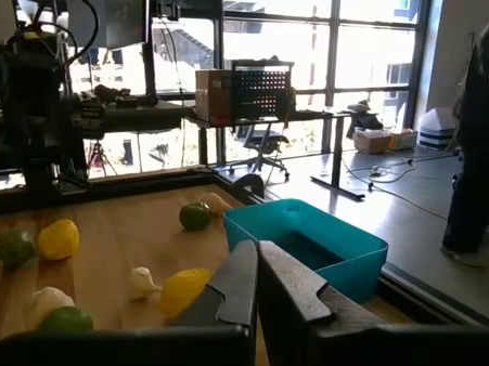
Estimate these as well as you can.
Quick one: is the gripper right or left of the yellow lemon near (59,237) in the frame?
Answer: right
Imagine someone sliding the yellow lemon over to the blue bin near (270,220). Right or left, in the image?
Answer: right
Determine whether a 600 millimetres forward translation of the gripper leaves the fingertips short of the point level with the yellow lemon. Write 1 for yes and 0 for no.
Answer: 0
